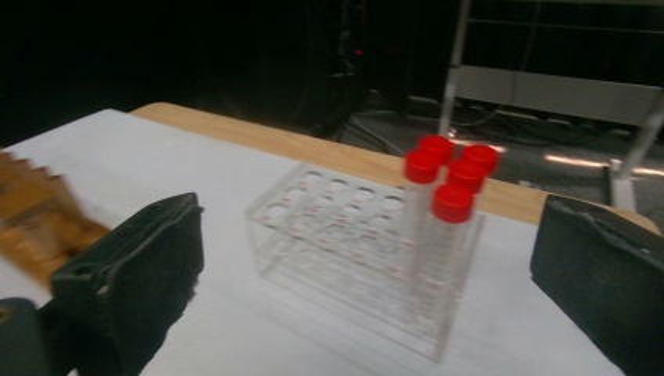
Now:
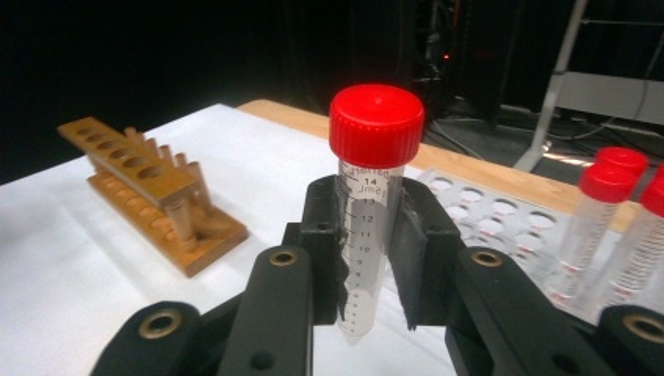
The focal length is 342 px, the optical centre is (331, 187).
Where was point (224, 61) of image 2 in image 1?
[123, 61]
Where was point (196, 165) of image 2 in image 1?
[59, 178]
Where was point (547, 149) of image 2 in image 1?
[452, 136]
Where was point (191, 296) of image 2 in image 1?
hidden
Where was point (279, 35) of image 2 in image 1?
[184, 32]
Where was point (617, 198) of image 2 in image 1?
[428, 179]
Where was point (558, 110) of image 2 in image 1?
[459, 100]
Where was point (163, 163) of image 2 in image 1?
[15, 179]
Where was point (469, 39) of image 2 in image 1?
[377, 36]
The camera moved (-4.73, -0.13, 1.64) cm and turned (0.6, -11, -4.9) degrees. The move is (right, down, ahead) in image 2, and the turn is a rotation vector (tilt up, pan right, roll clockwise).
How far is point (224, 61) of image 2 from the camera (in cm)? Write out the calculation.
In image 1: (123, 61)
Lens distortion: small
With the camera's turn undone = (123, 61) rotated by (-0.6, 11, 4.9) degrees = (215, 63)
Parallax in x = 215 − 224 = -9 px, too small to triangulate
Depth ≈ 132.9 cm
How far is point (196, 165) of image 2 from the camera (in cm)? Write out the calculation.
In image 1: (59, 178)
Lens distortion: small
With the camera's turn undone = (59, 178) rotated by (-0.6, 11, 4.9) degrees = (154, 165)
Parallax in x = 154 − 196 = -42 px
Pixels from centre = 154 − 331 = -177 px
Depth = (focal length × move right − pixels from centre × move ahead) / parallax = (342 × (-4.73) − (-177) × 1.64) / (-42) = (-1617.66 − (-290.28)) / (-42) = -1327.38 / (-42) = 31.6 cm
